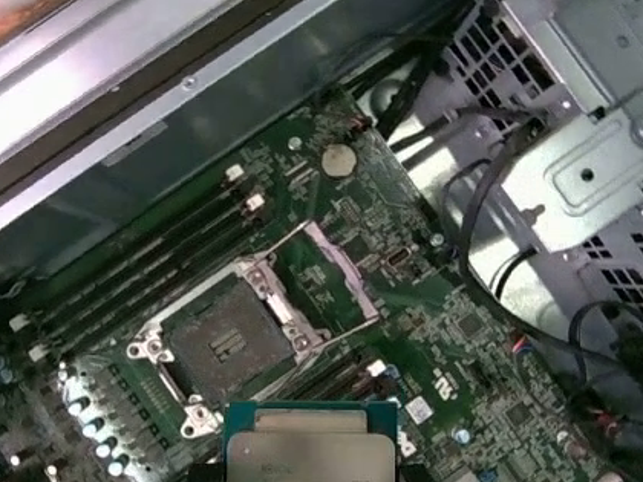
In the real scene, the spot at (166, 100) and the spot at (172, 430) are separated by 0.212 metres, point to point.
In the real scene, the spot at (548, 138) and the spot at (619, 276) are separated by 0.118 metres, point to point.
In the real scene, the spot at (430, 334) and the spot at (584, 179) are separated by 0.123 metres, point to point.
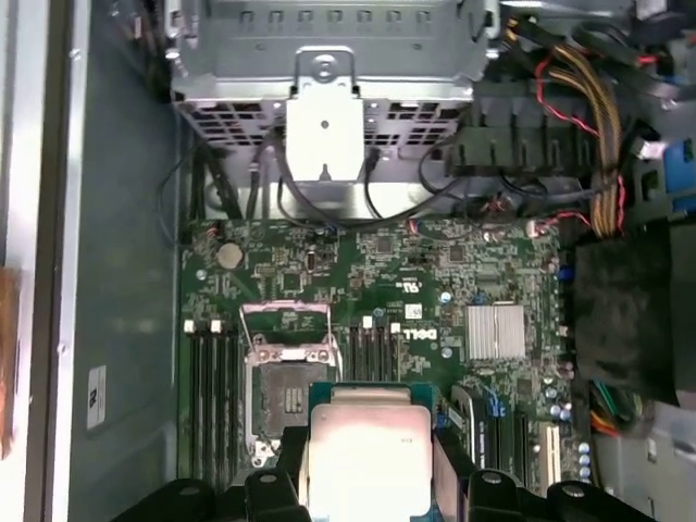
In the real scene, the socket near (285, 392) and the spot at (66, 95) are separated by 0.240 metres, point to point.
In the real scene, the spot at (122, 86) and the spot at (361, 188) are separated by 0.188 metres, point to point.
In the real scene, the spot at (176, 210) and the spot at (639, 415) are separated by 0.358 metres, point to point.
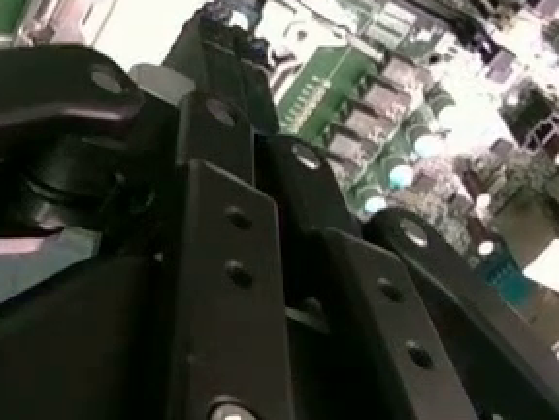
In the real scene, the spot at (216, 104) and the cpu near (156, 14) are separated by 0.107 metres, point to point.
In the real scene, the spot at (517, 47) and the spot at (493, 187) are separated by 0.061 metres, point to point.
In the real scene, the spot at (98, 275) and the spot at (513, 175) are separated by 0.222 metres, point to point.
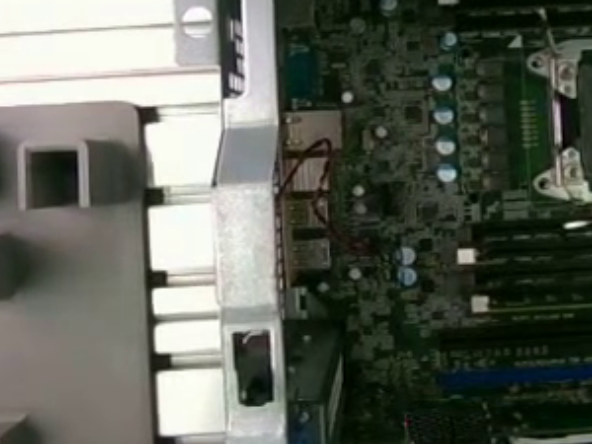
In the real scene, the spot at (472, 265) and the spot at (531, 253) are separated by 0.031 metres, point to point.
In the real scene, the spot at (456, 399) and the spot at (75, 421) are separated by 0.182 metres, point to point.
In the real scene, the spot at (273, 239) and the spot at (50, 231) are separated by 0.210 metres, point to point.
